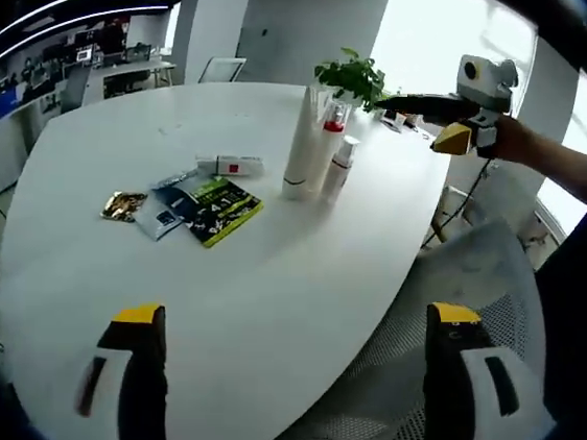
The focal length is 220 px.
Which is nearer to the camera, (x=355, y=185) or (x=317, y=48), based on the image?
(x=355, y=185)

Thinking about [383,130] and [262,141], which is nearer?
[262,141]

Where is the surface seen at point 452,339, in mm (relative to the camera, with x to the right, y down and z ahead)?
(66, 51, 64)

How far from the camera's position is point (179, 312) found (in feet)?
0.624

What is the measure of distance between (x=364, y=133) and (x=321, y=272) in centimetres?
71.0

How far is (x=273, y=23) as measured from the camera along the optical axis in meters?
2.325

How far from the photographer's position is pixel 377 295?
0.864 feet

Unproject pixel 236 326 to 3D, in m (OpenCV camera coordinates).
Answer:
(-0.057, 0.108, 0.198)

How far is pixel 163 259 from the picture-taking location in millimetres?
228

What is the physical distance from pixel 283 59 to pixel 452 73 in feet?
7.525

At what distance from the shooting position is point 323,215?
0.357m

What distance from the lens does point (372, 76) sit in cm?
85.3

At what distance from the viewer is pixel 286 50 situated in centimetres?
247.5

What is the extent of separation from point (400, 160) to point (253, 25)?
11.897ft

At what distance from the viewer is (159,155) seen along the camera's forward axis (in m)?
0.375

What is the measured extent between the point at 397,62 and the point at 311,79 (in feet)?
3.848

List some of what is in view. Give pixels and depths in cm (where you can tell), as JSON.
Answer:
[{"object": "white oval table", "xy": [268, 283], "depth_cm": 24.5}, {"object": "mesh chair", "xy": [447, 271]}]

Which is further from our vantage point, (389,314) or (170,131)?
(170,131)
